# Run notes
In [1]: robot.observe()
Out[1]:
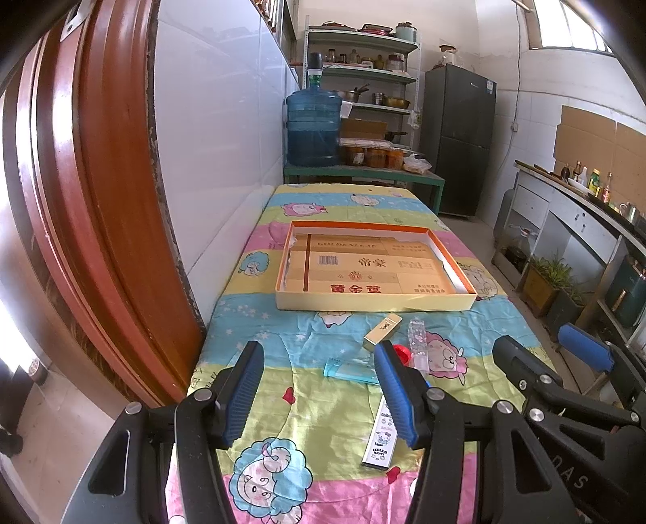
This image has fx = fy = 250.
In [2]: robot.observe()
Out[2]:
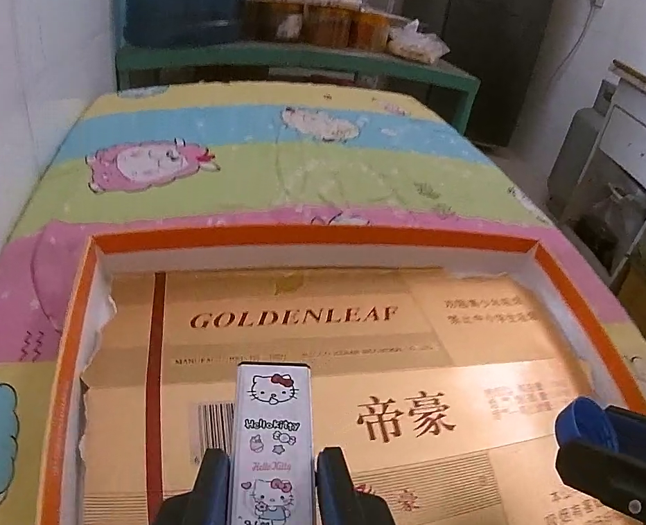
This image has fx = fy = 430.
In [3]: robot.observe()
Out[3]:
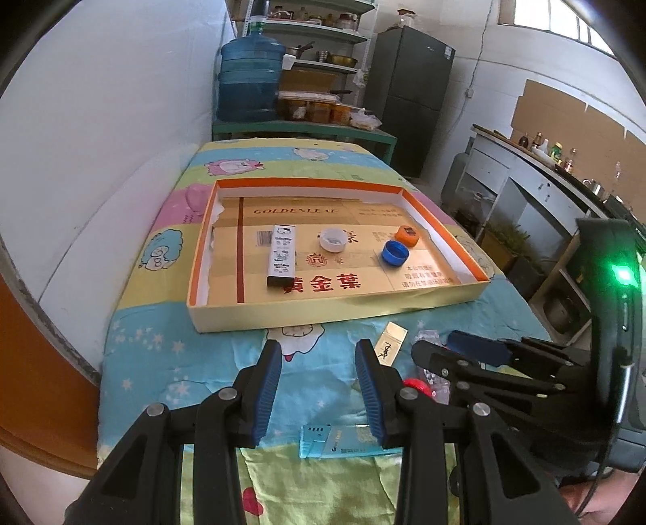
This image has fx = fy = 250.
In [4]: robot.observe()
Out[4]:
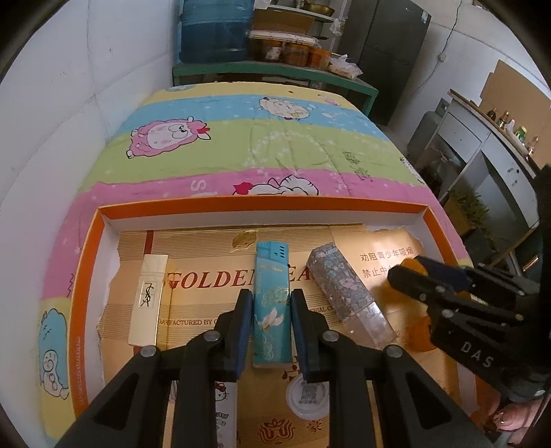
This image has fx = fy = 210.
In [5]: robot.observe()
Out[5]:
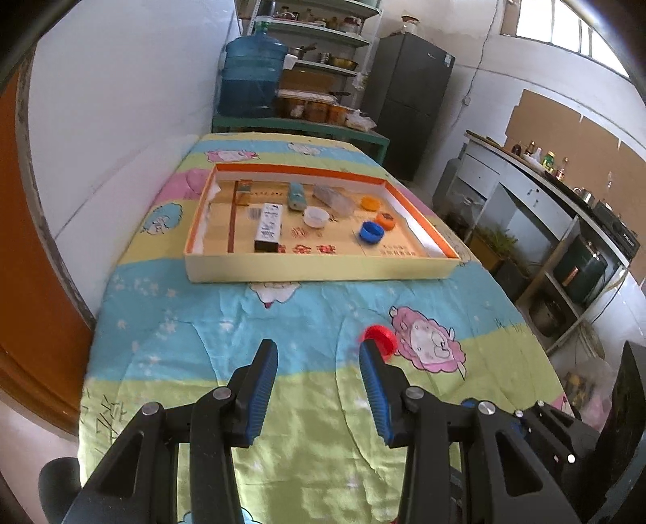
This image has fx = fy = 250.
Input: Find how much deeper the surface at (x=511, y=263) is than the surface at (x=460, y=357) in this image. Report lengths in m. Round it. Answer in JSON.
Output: {"estimate_m": 0.83}
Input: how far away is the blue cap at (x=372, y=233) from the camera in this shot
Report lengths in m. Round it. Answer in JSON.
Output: {"estimate_m": 0.31}
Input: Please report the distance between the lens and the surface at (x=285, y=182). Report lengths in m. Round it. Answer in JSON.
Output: {"estimate_m": 0.38}
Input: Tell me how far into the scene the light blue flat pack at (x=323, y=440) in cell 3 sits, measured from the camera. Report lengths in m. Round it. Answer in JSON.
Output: {"estimate_m": 0.13}
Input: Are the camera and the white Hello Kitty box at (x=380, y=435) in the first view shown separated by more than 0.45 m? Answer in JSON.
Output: {"estimate": false}
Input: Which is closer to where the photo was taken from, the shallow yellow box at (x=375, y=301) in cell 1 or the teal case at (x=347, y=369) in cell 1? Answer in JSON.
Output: {"estimate": "teal case"}
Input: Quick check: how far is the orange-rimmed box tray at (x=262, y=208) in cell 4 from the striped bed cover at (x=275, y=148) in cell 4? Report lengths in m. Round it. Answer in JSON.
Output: {"estimate_m": 0.12}
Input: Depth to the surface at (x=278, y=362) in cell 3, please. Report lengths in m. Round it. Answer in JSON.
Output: {"estimate_m": 0.11}
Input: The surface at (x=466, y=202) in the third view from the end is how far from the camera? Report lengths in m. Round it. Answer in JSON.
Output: {"estimate_m": 1.38}
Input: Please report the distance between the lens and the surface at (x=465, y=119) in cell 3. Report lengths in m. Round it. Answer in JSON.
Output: {"estimate_m": 1.57}
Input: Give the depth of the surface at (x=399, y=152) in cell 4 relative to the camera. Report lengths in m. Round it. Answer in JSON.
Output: {"estimate_m": 0.32}
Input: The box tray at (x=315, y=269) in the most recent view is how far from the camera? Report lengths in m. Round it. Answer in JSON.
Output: {"estimate_m": 0.22}
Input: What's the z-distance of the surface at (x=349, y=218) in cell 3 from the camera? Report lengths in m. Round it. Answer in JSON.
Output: {"estimate_m": 0.32}
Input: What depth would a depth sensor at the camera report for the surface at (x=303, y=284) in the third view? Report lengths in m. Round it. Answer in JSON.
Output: {"estimate_m": 0.23}
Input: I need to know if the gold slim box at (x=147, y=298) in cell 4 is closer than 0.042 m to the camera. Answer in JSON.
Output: {"estimate": false}
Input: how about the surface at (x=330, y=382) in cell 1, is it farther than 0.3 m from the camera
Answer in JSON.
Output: {"estimate": false}
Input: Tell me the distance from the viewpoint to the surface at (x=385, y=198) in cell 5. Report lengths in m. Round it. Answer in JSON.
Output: {"estimate_m": 0.41}
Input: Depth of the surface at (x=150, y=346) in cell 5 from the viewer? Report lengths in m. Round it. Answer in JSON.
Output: {"estimate_m": 0.15}
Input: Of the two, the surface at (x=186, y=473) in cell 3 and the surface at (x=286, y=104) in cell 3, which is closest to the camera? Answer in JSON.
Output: {"estimate": "surface at (x=186, y=473) in cell 3"}
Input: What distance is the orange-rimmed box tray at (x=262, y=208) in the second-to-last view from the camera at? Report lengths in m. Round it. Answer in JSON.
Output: {"estimate_m": 0.15}
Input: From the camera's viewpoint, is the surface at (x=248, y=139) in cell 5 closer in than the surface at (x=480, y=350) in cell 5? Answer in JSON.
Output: {"estimate": false}
